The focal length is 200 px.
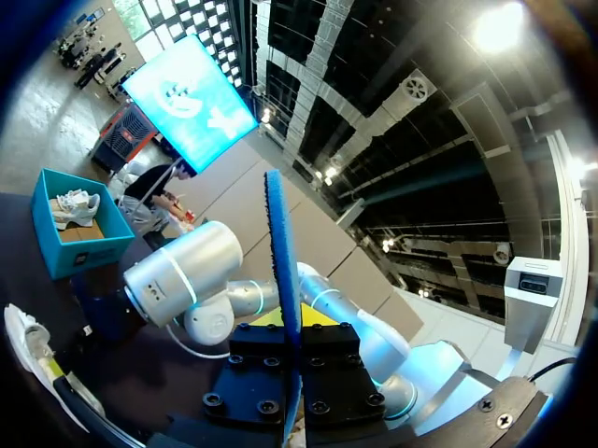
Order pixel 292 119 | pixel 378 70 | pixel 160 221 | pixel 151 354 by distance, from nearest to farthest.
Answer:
pixel 151 354, pixel 160 221, pixel 378 70, pixel 292 119

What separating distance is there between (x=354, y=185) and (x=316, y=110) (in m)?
3.583

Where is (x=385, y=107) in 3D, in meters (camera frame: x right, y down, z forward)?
(2.204, -3.023, 3.917)

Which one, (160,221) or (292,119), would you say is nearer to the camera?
(160,221)

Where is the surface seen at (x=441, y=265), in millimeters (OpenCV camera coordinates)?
(6201, 1594, 6756)

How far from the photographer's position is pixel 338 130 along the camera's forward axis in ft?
20.412

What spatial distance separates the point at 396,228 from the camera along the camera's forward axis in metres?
7.663

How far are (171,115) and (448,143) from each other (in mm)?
5581

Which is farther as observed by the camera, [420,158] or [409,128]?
[420,158]

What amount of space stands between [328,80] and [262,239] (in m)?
5.108

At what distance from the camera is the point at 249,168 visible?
236.3cm

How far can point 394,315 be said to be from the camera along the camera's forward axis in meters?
2.054

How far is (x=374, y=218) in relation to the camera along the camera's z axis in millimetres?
8570

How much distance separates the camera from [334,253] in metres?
2.107

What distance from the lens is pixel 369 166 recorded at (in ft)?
21.834

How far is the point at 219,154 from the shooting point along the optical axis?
1.412 metres

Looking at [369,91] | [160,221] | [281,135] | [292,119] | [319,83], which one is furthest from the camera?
[281,135]

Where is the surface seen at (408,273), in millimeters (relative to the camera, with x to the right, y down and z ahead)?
(5305, 2119, 8186)

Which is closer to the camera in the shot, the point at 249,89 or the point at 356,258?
the point at 356,258

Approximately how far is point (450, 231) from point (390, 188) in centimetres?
274.4

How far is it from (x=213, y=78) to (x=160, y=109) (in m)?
0.442

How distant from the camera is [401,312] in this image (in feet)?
6.804

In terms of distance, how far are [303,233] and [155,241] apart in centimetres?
161.1
